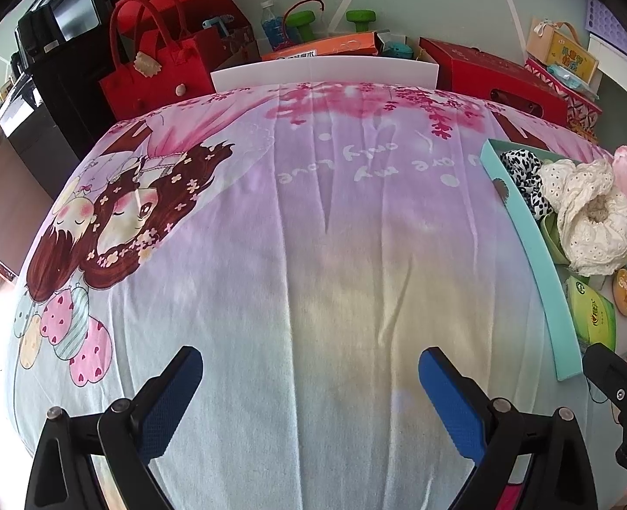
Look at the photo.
Not the pixel distance, the real one: how far is the point at (256, 110) from the point at (103, 187)? (Unit: centimetres) Reply in plain English.
Answer:
A straight line from the point at (256, 110) to the point at (103, 187) would be 23.1 centimeters long.
What distance is the point at (360, 423) from the camera at? (Unit: centimetres) Reply in plain English.
Answer:
Along the camera's viewing axis, the point at (360, 423) is 12.2 centimeters out.
The point at (103, 187) and the point at (178, 409): which of them is farther from the lens? Reply in plain English.
Answer:
As for the point at (103, 187) and the point at (178, 409), the farther away is the point at (103, 187).
